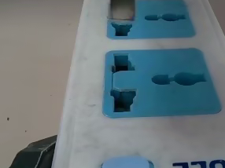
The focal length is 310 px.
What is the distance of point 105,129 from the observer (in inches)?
3.01

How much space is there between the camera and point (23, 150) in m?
0.077

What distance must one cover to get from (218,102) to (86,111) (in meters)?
0.035

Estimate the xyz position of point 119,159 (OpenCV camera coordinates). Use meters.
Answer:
(0.002, 0.017, 0.069)

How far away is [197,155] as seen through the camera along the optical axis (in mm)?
68

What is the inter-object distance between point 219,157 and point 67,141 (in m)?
0.036

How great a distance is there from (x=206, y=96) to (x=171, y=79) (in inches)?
0.48

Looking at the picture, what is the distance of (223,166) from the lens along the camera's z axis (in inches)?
2.59

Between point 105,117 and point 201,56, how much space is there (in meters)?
0.039

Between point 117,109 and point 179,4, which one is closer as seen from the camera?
point 117,109

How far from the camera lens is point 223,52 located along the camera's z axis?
10.0 cm

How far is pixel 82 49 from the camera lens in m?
0.107

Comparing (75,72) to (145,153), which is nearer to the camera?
(145,153)

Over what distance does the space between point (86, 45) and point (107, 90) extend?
0.026 metres

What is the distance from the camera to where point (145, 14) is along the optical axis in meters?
0.121

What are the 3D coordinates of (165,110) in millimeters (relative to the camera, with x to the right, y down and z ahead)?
(14, 7, 80)

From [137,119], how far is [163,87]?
15 mm

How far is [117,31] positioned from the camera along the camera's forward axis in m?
0.117

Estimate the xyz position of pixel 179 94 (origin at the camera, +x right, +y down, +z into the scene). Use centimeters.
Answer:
(1.8, 0.3, 8.4)

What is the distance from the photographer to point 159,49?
4.04 inches
